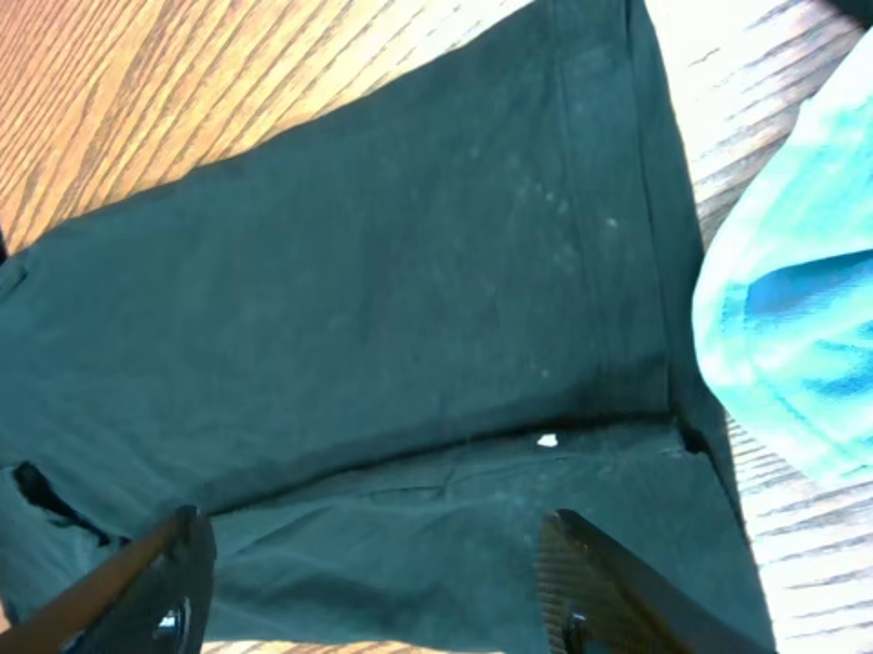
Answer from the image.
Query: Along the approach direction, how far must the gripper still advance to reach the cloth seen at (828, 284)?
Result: Something like 8.1cm.
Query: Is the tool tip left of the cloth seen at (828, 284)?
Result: Yep.
